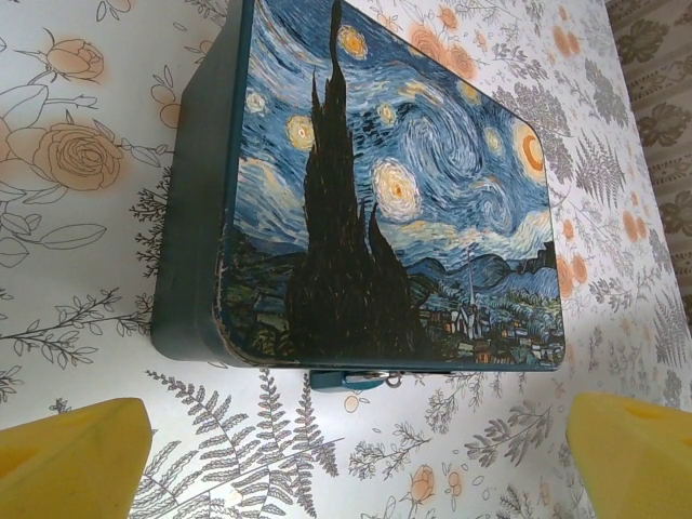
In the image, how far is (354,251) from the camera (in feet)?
0.428

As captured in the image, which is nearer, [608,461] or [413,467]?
[608,461]

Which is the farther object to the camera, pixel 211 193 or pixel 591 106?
pixel 591 106

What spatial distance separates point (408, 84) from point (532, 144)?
3.68 inches

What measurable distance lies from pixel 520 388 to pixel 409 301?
0.205 m

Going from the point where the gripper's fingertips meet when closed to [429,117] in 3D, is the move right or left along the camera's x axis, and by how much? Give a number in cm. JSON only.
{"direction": "right", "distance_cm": 3.0}

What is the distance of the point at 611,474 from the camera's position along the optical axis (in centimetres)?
8.0

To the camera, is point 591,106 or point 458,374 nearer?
point 458,374

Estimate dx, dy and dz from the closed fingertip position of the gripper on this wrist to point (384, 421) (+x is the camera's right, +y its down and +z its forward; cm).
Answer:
(1.6, 4.9, 12.5)

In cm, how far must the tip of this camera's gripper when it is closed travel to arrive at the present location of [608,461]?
5.0

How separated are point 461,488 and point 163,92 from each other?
0.850 feet

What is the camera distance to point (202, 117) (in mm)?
143

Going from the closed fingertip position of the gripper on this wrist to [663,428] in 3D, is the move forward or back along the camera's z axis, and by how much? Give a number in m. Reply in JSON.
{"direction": "back", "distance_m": 0.022}

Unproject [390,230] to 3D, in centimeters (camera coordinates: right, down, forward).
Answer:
(1.4, -1.0, 14.2)

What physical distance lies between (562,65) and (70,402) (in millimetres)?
555

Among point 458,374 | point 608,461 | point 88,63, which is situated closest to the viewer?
point 608,461

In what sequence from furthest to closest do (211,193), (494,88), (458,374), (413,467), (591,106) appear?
(591,106), (494,88), (458,374), (413,467), (211,193)

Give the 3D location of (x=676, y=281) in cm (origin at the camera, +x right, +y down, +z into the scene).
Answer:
(45.8, 3.0, 58.4)

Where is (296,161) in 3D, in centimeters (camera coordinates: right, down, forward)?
(-1.6, -2.9, 12.4)

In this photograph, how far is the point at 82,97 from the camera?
0.525ft

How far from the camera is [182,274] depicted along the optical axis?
0.131m

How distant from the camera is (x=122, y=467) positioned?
85mm

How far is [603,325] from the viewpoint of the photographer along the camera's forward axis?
16.10 inches

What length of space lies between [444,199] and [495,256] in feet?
0.118

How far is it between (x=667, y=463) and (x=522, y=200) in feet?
0.503

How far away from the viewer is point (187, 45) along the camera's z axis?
19.2 centimetres

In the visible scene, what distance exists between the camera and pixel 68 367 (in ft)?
0.461
